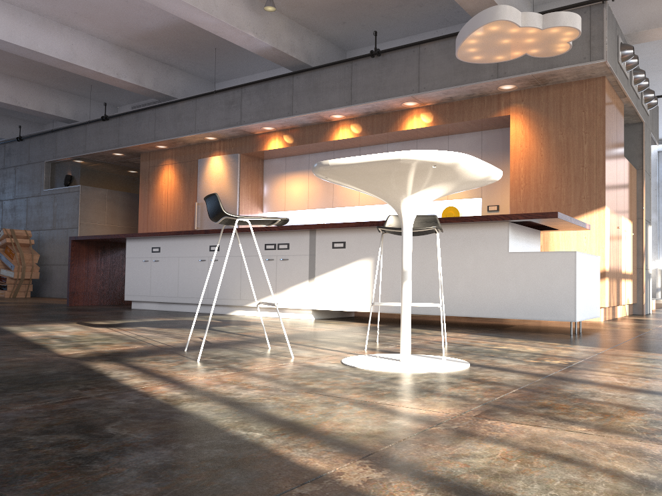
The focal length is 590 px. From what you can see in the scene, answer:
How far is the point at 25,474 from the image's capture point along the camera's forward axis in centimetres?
119

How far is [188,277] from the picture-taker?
23.3 ft

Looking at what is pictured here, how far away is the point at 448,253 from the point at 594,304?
134 centimetres

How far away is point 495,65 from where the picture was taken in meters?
6.70

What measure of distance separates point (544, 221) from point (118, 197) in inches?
373

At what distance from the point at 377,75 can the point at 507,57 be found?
2136 millimetres

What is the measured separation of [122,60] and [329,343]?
7.37m

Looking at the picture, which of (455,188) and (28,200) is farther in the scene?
(28,200)

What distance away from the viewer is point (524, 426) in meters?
1.60

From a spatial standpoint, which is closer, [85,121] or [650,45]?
[650,45]

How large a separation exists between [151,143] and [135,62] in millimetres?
1372

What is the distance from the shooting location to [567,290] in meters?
4.55

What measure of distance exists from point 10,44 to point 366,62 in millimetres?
4728

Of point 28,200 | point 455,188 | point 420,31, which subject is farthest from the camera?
point 28,200

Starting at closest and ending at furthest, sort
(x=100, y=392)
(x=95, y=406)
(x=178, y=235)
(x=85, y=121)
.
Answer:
1. (x=95, y=406)
2. (x=100, y=392)
3. (x=178, y=235)
4. (x=85, y=121)

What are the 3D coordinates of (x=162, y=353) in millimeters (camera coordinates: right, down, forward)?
(-887, 555, 3151)

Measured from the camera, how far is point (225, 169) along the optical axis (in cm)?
979

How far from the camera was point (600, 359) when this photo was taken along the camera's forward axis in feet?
10.0

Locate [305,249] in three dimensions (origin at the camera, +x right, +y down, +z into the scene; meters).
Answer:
(-0.26, 0.02, 6.10)

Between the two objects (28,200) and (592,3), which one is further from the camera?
(28,200)

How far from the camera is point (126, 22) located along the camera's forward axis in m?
8.46

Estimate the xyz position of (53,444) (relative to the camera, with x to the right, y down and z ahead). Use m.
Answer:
(-0.65, 0.46, 1.41)

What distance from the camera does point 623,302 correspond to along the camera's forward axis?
23.7 feet
